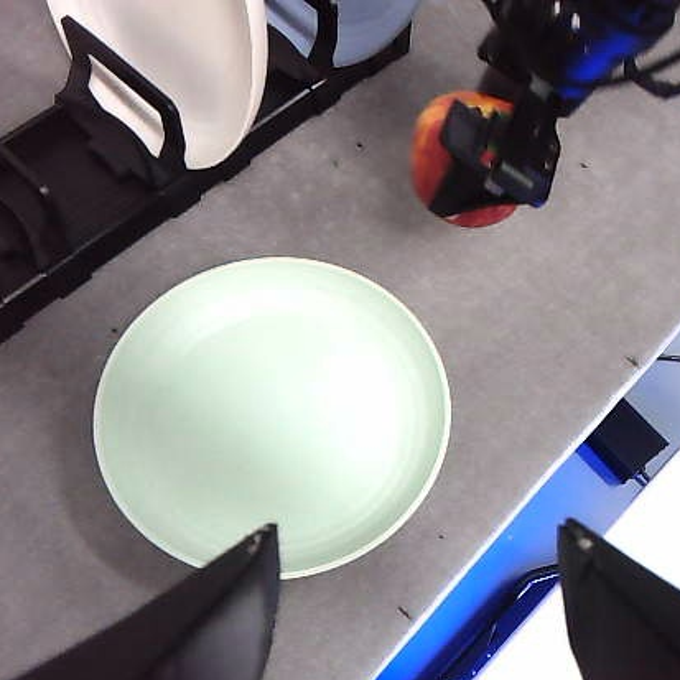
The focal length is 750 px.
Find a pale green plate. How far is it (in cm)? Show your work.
Pixel: (274, 391)
Edges: (98, 393), (446, 438)
Size in the image = sqrt((446 - 98)**2 + (438 - 393)**2) = 351 px
Actual size ~ 19.9 cm
Depth = focal length * actual size / size in the image = 750 * 19.9 / 351 = 42.5 cm
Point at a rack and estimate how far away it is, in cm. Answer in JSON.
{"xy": [25, 209], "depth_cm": 46.7}
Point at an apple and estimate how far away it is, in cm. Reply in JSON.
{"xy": [432, 160], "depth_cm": 43.8}
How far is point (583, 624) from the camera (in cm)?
11.8
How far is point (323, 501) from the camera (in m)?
0.428
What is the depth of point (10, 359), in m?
0.455
